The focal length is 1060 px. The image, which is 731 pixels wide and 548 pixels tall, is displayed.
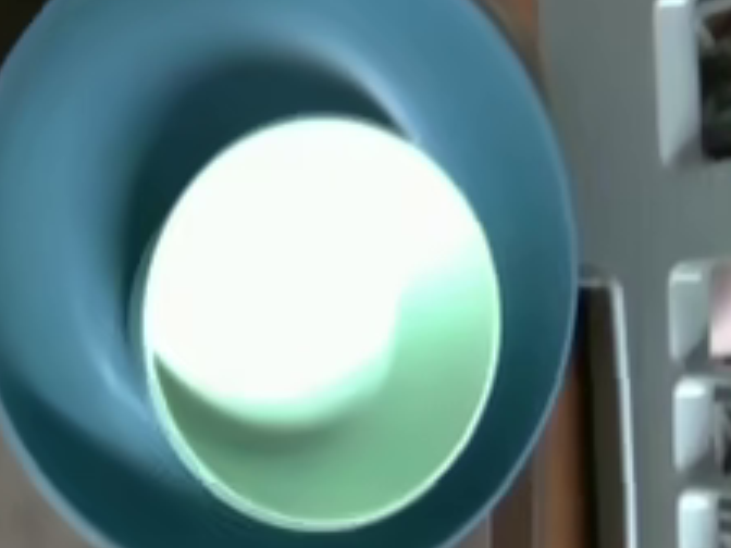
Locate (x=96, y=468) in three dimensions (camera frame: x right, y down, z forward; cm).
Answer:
(-8.0, 5.7, 30.6)

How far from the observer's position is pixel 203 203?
330mm

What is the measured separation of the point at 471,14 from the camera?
343 millimetres

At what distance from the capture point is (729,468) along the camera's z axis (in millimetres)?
375

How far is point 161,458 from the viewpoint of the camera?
32.9cm

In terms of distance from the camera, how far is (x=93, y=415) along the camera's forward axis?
12.43 inches

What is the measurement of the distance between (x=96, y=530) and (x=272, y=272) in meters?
0.110

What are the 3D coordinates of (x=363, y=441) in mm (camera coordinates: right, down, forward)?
(-1, 55, 341)

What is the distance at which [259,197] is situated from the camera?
341 mm

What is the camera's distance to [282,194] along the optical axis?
1.119 feet

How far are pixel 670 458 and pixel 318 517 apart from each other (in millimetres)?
139

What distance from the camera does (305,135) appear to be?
0.314 m

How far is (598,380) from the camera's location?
418mm

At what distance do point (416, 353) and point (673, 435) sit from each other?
99 mm

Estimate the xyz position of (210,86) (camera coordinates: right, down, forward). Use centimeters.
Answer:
(-5.1, -6.0, 34.6)
